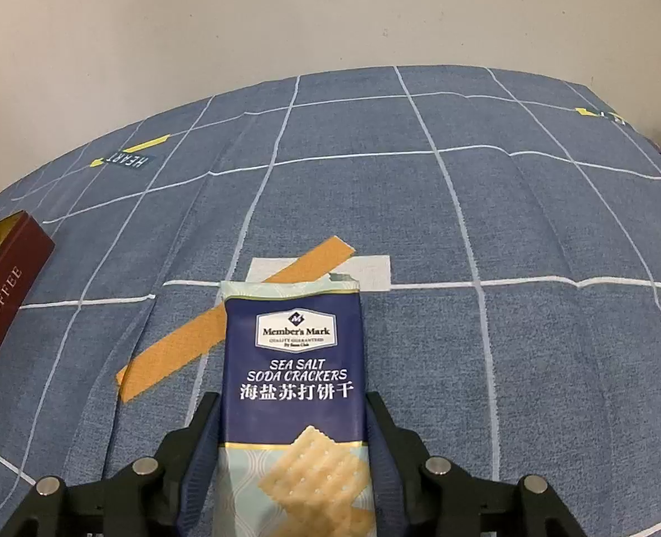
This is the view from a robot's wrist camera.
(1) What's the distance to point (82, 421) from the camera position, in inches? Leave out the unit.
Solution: 5.2
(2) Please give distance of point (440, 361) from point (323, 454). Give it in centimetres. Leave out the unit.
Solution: 6.3
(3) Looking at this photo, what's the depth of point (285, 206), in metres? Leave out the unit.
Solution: 0.219
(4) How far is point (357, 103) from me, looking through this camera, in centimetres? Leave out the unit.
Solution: 32.1
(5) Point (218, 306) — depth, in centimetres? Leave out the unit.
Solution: 17.1
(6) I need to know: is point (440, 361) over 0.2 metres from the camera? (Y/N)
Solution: N
